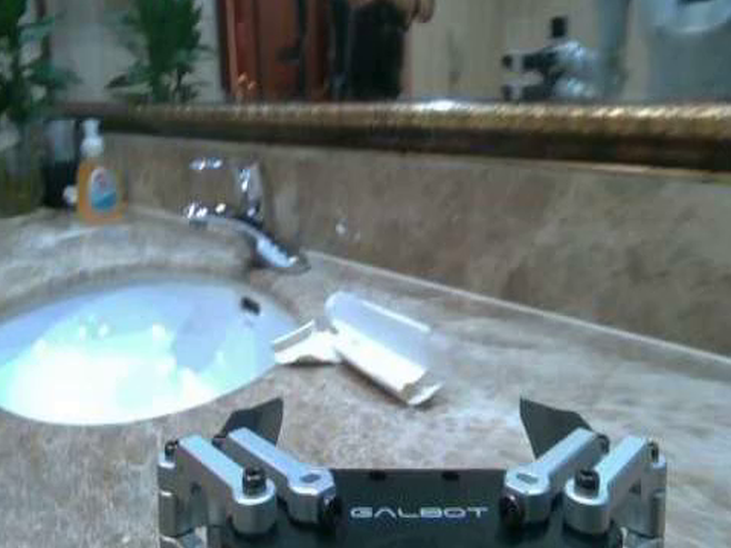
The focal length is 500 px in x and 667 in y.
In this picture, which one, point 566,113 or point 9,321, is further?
point 9,321

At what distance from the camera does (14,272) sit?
0.786m

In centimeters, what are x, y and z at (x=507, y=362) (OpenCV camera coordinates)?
(14.0, 6.5, 48.6)

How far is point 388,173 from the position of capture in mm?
706

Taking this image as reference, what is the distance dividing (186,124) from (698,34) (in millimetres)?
1092

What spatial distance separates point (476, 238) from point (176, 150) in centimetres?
70.7

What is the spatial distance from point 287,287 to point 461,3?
1.990 m

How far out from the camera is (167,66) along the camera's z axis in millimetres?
1355

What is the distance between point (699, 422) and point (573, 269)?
0.186m

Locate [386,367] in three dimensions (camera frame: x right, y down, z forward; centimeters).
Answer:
(2.0, 6.3, 45.1)

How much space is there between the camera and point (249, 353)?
0.551 metres

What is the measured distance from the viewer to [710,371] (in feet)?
1.458

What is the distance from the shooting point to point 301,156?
0.809m

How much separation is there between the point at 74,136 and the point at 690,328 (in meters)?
1.325

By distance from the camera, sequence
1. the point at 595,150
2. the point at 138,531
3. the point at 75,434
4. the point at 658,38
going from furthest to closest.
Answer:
1. the point at 658,38
2. the point at 595,150
3. the point at 75,434
4. the point at 138,531

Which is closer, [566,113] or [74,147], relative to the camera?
[566,113]

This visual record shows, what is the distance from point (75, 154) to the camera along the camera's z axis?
48.48 inches

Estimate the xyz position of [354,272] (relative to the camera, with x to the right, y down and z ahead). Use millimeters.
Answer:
(-15, -3, 726)

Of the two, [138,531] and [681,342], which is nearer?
[138,531]

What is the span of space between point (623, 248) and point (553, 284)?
82 mm

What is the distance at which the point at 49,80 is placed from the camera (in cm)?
114.4

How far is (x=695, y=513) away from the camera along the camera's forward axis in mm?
311

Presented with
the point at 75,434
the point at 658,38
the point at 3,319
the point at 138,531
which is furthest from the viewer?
the point at 658,38
